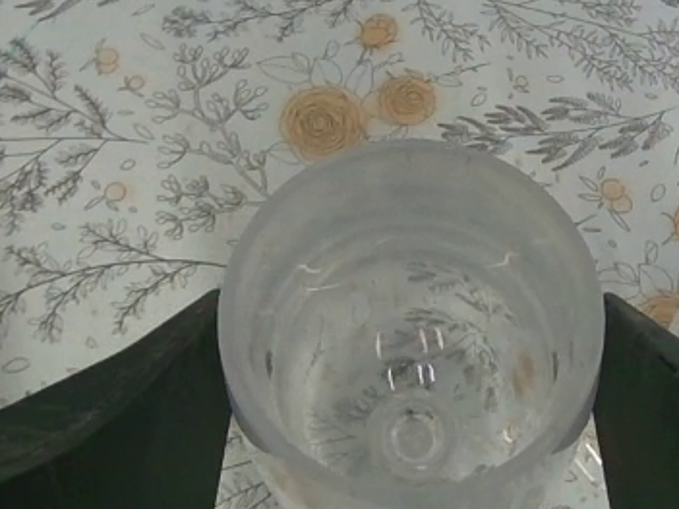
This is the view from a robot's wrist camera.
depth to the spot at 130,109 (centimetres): 35.7
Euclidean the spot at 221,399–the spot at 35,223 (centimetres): 23.4
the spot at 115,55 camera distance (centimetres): 36.6
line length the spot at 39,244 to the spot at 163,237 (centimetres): 5.2
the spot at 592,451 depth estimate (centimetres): 30.4
